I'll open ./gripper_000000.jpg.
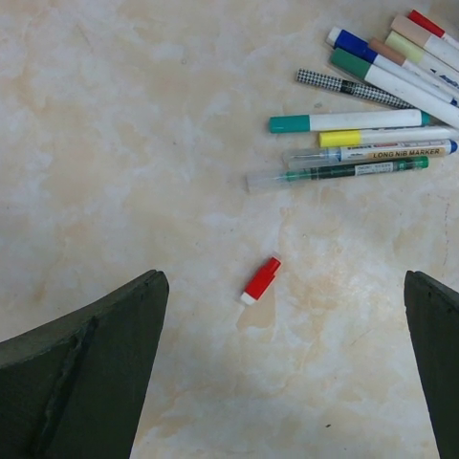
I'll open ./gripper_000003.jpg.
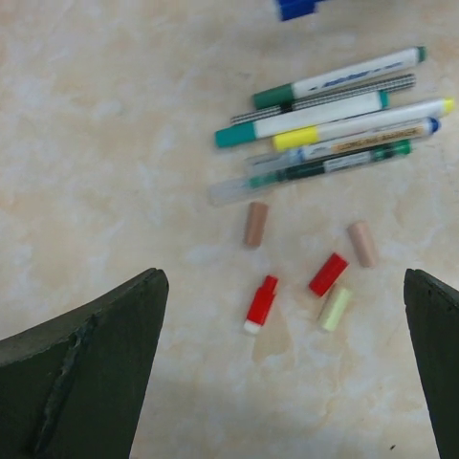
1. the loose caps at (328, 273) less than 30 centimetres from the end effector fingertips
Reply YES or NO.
YES
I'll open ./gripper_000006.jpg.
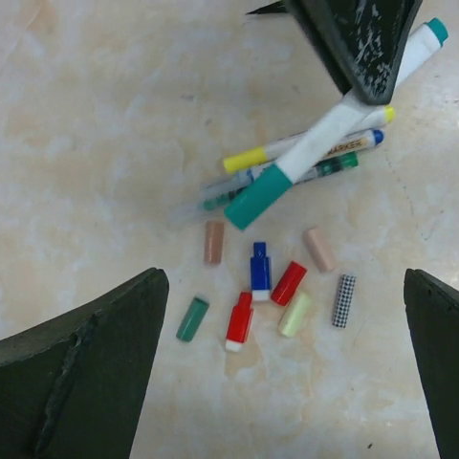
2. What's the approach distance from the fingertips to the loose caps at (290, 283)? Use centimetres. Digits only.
7.2
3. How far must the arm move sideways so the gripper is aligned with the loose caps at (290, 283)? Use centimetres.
right 0.4
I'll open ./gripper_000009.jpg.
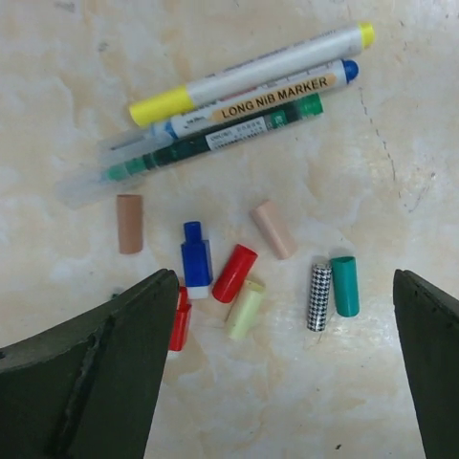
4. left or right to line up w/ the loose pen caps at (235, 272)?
left
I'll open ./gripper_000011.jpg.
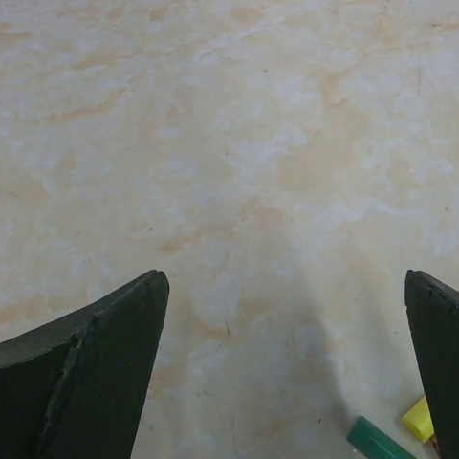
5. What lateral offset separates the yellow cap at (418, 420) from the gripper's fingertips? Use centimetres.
right 5.7
